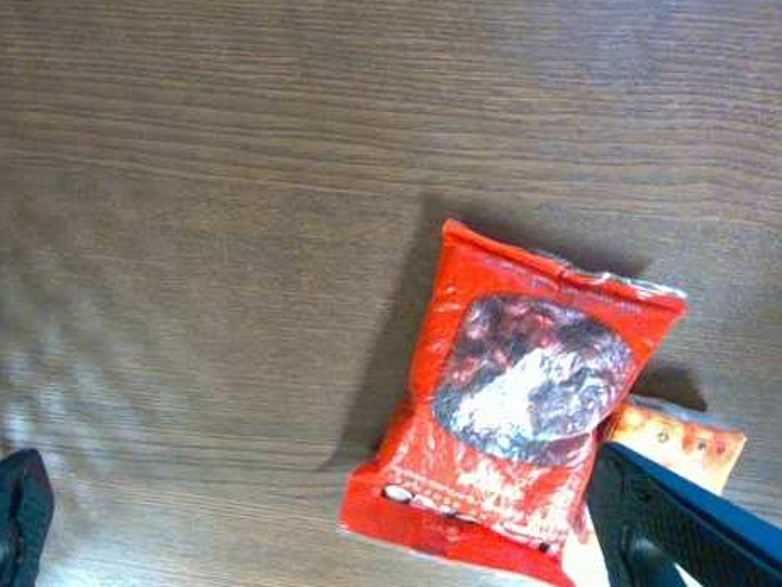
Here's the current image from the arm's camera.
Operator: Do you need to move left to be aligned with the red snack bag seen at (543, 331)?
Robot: nope
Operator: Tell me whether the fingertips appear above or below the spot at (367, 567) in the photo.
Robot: above
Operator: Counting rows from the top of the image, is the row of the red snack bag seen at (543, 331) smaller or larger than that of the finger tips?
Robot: smaller
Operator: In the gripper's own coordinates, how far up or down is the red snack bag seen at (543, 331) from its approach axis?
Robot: 5.6 cm down
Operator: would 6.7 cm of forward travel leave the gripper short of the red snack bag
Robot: yep
